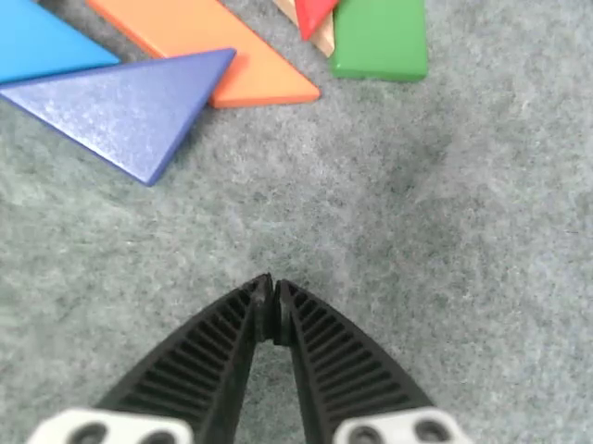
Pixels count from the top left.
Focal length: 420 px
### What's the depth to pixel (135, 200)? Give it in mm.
About 127 mm.

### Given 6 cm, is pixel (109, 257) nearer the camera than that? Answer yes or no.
No

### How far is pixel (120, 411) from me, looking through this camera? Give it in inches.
I'd say 3.0 in.

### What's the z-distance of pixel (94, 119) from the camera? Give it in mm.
Depth: 115 mm.

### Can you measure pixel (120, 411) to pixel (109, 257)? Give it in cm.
Close to 5.7 cm.

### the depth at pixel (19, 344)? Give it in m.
I'd say 0.117 m.

